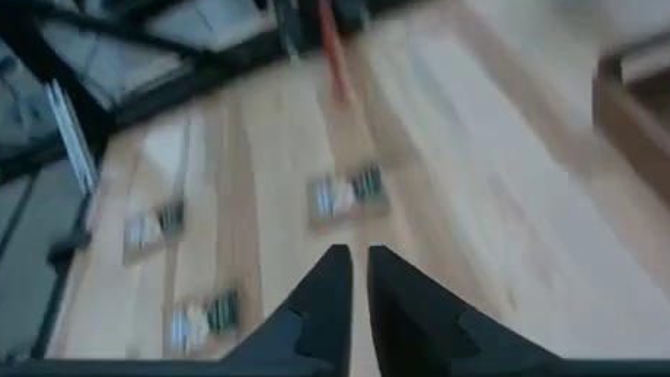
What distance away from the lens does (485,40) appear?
524 mm

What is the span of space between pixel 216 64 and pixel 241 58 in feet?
0.12

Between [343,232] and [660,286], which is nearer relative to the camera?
[660,286]

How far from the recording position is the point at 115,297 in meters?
0.46

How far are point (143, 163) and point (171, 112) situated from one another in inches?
4.04

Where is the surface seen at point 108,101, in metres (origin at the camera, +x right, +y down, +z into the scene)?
(-0.342, -0.132, 0.695)

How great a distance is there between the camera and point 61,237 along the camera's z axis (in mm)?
544

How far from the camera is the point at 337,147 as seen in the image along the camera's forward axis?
49.1 cm

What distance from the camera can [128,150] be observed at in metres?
0.65

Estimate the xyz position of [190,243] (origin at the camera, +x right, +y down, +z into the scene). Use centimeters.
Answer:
(-14.6, 5.6, 47.2)

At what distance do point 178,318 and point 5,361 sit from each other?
15.6 centimetres

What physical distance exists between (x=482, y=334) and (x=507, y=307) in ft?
0.91

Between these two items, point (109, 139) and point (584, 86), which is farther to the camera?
point (109, 139)

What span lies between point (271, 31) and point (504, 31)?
325 mm

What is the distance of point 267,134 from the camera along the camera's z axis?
552 millimetres

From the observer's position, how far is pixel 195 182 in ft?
1.77

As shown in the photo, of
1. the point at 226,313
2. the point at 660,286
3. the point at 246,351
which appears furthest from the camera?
the point at 226,313

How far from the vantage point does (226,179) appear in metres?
0.52

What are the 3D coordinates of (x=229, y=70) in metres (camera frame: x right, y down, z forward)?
(-0.150, -0.167, 0.662)

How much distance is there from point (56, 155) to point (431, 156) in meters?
0.58

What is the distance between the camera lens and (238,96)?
63.7 centimetres

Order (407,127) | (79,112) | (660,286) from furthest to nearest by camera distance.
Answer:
(79,112)
(407,127)
(660,286)

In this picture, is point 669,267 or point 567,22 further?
point 567,22
